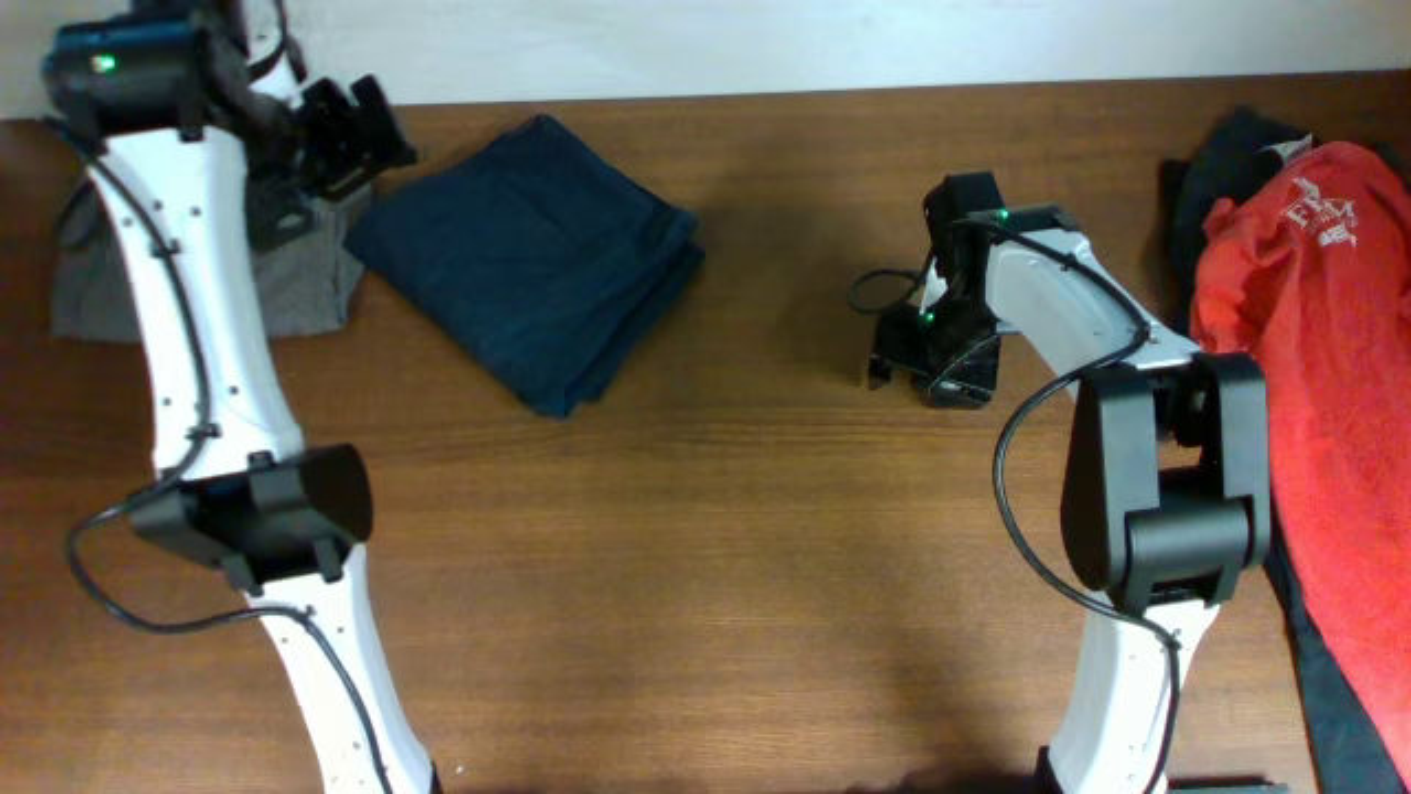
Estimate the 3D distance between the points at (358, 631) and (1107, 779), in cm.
48.9
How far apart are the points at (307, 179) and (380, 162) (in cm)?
4.9
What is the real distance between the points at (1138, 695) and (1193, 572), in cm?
10.3
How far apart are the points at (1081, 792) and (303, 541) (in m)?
0.519
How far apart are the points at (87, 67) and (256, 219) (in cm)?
19.0
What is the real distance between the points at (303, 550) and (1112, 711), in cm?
49.8
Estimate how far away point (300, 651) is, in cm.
61.7
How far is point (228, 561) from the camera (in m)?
0.587
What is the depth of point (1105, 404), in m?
0.523
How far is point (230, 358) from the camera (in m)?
0.521
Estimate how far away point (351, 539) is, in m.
0.590
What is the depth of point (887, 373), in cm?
88.4
